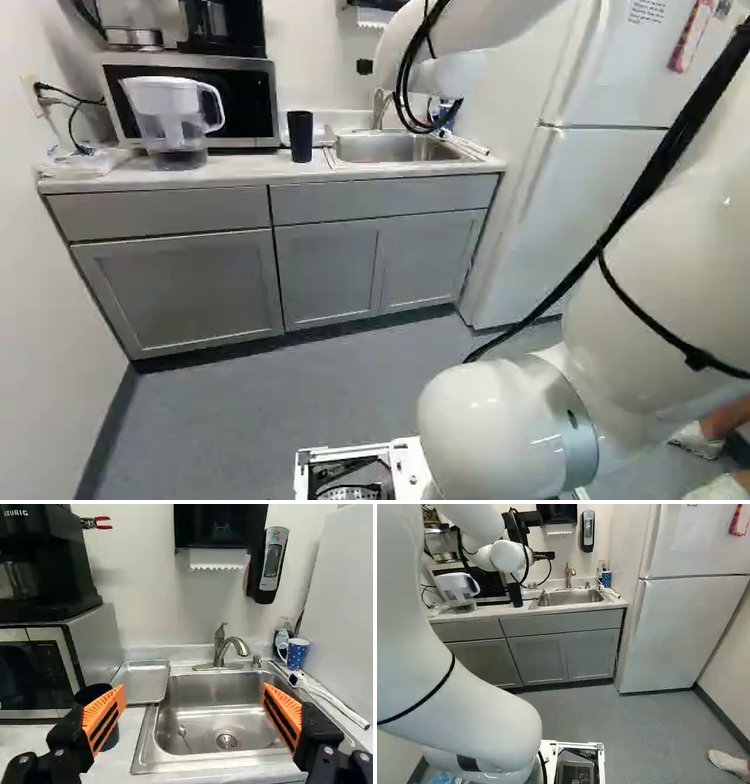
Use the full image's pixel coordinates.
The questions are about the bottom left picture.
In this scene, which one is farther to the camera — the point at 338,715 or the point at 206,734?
the point at 206,734

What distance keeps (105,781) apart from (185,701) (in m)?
0.491

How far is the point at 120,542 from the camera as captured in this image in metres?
0.750

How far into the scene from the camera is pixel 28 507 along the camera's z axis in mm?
395

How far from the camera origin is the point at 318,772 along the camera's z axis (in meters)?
0.087

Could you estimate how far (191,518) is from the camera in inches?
21.22

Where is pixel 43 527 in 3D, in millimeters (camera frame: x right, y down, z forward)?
(-346, -283, 431)

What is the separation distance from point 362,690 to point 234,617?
1.855 ft

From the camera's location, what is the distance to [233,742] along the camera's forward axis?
0.716m

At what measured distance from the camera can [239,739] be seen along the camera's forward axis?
72.6 cm

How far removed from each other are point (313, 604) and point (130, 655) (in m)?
0.915

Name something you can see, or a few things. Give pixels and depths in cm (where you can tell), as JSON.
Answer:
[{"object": "coffee maker", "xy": [30, 555], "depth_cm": 50.5}, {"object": "paper towel dispenser", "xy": [221, 507], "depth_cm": 52.9}, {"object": "blue mug", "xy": [294, 653], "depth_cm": 79.1}, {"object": "sink", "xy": [168, 748]}, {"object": "faucet", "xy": [226, 646], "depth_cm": 75.0}, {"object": "shallow metal tray", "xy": [144, 683], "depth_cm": 74.8}]

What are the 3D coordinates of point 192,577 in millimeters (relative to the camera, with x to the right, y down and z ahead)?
(28, -306, 815)

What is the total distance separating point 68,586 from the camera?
0.557 metres

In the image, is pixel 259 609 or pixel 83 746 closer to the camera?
pixel 83 746

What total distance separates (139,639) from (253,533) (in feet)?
2.194

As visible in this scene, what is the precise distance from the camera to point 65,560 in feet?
1.743

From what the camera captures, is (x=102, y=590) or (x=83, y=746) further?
(x=102, y=590)
